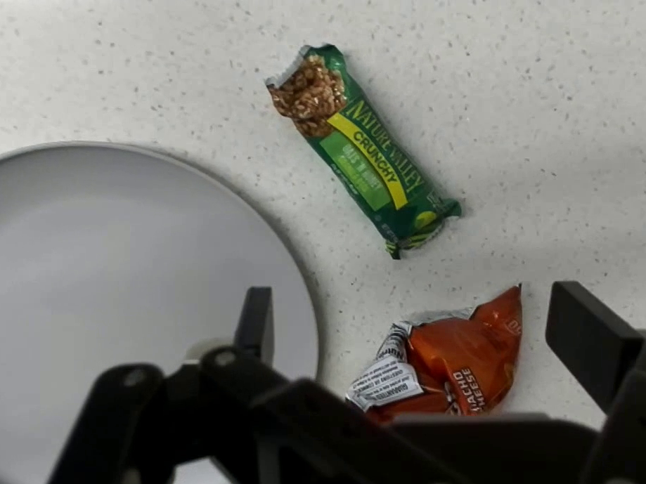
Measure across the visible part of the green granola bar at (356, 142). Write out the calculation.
Actual size ≈ 13.2 cm
Endpoints: (295, 63), (430, 237)
Apparent size = sqrt((430 - 295)^2 + (237 - 63)^2) = 220 px
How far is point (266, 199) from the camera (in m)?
0.318
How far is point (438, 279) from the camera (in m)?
0.342
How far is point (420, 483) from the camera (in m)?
0.071
